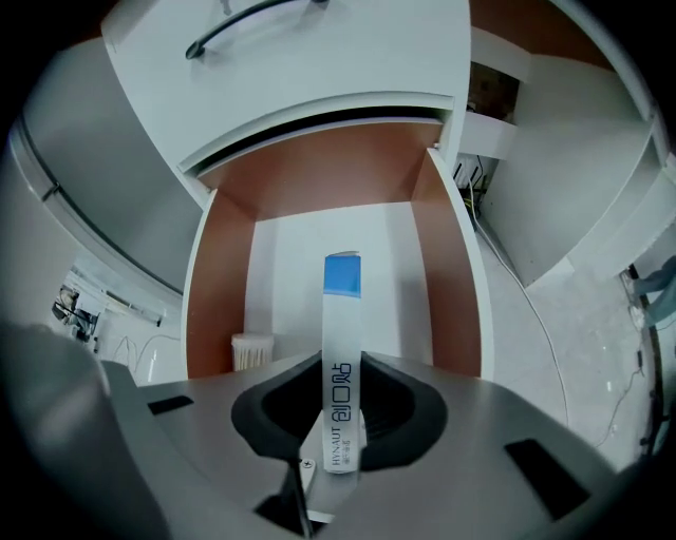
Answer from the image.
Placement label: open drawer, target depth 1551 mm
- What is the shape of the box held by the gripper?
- Long, narrow and rectangular
- Tell me the distance from the viewpoint to point (x=429, y=244). Use cm. Format: JSON
- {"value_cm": 16.8}
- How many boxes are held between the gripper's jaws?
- There is one box held between the jaws.
- Tell me how far into the scene point (x=414, y=357) sits, measured from the camera. Use cm. Format: JSON
- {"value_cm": 16.6}
- Tell which is farther away: the ribbed tub at pixel (x=251, y=351) or point (x=290, y=191). Format: JSON
- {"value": "point (x=290, y=191)"}
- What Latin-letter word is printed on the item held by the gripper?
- HYNAUT
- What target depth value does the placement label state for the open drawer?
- 1551 mm
